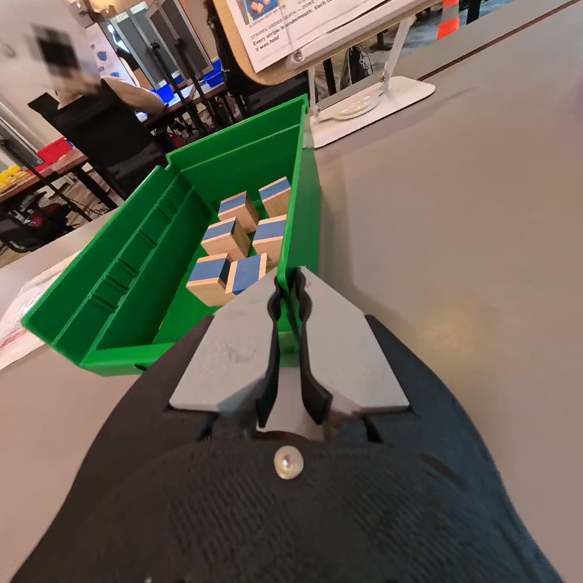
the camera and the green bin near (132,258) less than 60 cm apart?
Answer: yes
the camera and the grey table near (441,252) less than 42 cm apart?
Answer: yes
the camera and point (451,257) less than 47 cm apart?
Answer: yes
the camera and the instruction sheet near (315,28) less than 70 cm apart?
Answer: yes
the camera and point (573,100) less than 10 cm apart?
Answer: no
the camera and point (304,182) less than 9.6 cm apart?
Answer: no
